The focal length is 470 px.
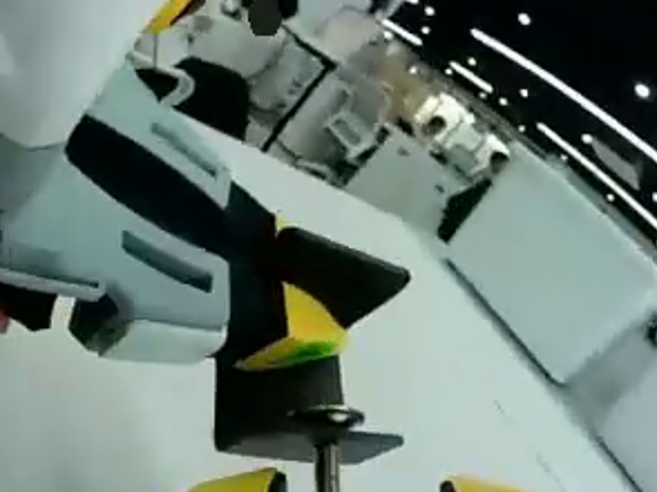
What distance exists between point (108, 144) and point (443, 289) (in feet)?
2.291

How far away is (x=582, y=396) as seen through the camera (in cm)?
78.8

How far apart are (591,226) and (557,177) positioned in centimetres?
11.2

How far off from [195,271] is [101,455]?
118 millimetres

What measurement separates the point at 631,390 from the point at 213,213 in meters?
0.778

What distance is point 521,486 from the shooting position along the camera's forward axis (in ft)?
1.258

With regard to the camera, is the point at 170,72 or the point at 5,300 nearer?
the point at 5,300

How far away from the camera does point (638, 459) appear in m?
0.604

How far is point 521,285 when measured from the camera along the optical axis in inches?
31.66

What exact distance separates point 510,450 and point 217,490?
1.422 feet

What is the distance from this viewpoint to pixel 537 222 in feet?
2.602

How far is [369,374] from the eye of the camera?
0.384 metres

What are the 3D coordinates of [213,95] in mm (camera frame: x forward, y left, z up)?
(1658, 434, 557)

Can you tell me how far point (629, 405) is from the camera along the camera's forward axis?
0.638 metres

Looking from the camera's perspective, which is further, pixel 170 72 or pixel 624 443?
pixel 170 72

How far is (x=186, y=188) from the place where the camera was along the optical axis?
13.1cm

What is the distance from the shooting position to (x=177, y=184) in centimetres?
12.9

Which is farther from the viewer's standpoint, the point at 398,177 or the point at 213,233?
the point at 398,177

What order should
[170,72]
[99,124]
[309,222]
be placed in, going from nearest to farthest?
[99,124], [309,222], [170,72]

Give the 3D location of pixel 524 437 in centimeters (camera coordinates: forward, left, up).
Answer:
(48.3, -22.4, -22.4)

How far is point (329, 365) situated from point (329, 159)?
3.466 meters

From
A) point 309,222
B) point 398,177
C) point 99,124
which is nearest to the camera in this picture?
point 99,124

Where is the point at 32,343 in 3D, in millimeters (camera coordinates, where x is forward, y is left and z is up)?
(187, 140, -45)
